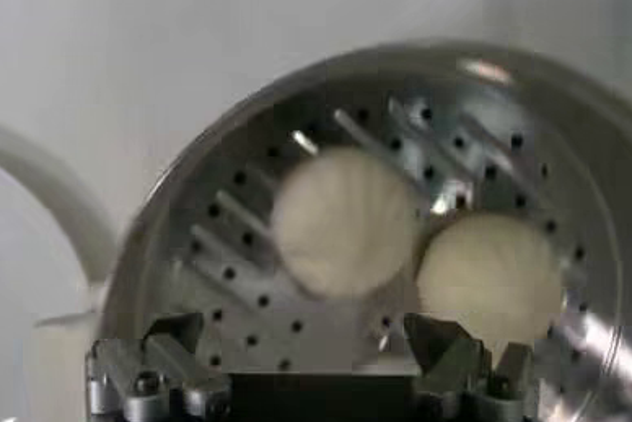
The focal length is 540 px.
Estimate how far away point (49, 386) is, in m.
0.250
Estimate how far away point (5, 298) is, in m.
0.436
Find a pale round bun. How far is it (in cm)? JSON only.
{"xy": [344, 224], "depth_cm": 25.0}
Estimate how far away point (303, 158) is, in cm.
29.1
